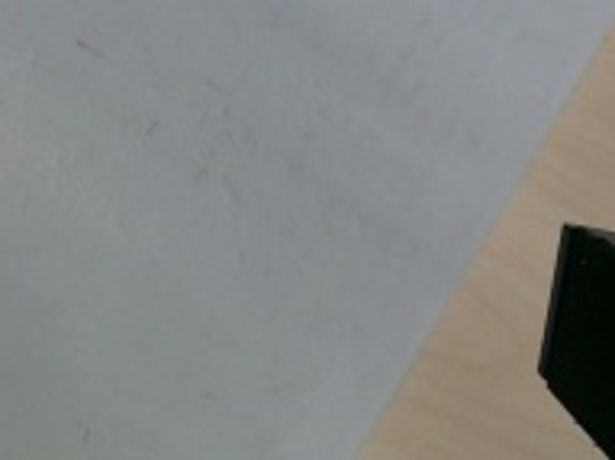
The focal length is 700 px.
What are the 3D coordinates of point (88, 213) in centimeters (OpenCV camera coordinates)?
(-8.9, -0.7, 27.3)

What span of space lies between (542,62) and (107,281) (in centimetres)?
20.0

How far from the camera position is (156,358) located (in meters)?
0.28

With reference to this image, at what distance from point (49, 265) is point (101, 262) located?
0.069 ft

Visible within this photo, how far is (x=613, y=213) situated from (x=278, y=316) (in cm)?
15.7

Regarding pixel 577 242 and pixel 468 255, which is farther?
pixel 468 255

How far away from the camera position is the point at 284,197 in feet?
0.94

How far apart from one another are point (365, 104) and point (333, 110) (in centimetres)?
1.4

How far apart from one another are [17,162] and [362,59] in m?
0.15

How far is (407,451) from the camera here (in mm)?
318

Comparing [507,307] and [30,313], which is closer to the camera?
[30,313]

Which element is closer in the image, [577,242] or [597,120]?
[577,242]

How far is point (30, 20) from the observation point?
0.27 m

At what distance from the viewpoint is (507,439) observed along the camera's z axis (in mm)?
327

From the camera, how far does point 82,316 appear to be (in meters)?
0.27

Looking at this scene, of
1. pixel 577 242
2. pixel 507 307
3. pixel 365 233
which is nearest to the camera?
pixel 577 242

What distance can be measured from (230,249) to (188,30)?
9.0 centimetres

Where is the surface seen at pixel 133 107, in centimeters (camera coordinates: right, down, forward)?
(-7.1, -4.9, 27.5)

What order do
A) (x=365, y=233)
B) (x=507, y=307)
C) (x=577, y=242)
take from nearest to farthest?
(x=577, y=242), (x=365, y=233), (x=507, y=307)

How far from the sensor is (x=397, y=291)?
29.8 centimetres

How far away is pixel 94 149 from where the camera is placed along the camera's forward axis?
273 millimetres

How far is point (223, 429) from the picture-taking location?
0.937 ft

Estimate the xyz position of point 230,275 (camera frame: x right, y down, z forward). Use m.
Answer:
(-0.032, 0.018, 0.284)
